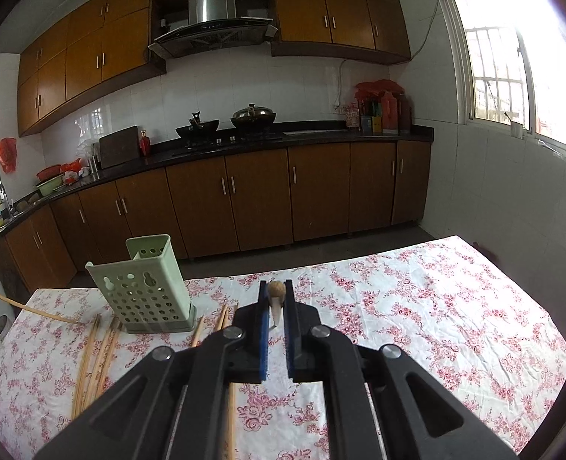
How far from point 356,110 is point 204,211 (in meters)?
1.451

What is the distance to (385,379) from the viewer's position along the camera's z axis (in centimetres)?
5.7

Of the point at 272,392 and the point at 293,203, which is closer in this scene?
the point at 272,392

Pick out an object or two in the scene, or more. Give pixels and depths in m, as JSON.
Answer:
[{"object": "pale green perforated utensil holder", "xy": [146, 287], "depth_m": 0.258}, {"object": "flowered cloth", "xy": [426, 306], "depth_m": 0.315}]

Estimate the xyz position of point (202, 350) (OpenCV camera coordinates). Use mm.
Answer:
(-27, 41, 67)

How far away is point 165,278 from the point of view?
0.847 ft

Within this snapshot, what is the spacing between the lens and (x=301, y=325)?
0.086 metres

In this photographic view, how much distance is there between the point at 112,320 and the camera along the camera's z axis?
1.012ft

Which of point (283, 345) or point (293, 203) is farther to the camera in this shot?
point (293, 203)

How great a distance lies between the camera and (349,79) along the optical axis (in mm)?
1645

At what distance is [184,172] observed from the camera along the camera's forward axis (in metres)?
1.252

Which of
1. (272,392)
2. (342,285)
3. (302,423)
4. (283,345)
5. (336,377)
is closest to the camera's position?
(336,377)

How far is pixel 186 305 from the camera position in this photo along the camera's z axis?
30.7 centimetres

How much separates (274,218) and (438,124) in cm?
143.4

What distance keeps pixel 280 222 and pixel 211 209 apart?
1.501 feet

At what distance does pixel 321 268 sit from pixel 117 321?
0.401 meters

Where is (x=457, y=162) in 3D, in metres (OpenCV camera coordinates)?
(1.230, -0.478, 1.225)

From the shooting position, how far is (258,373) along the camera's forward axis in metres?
0.065
